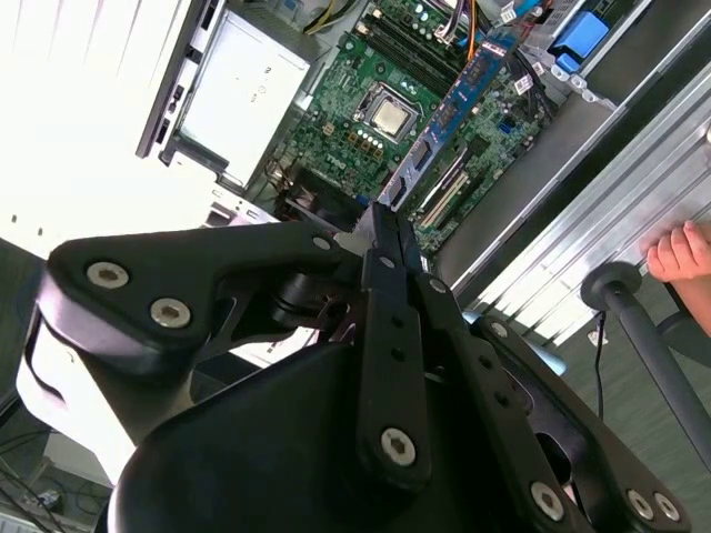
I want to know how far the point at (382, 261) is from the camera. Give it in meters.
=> Depth: 0.123 metres.
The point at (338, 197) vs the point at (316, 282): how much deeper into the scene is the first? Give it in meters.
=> 0.395 metres.
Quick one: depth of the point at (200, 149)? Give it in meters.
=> 0.416 metres, roughly.
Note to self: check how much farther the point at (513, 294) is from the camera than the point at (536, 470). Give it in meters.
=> I'd say 0.584 metres.
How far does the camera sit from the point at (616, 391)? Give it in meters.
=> It's roughly 1.877 metres from the lens.
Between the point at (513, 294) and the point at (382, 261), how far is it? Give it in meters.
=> It's about 0.584 metres.
